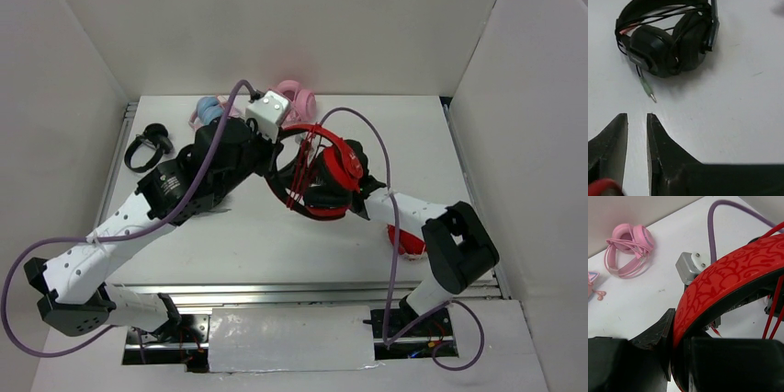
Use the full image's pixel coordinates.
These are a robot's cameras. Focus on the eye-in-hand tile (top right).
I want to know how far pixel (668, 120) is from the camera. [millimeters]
Roughly 370mm.

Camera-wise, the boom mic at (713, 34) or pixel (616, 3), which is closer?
The boom mic at (713, 34).

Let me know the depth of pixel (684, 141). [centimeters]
35.4cm.

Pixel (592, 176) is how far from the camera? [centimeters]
Its depth is about 6.6cm.

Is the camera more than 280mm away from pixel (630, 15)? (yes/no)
yes

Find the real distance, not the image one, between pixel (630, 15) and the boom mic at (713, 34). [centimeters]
Roughly 16.3cm in a straight line.

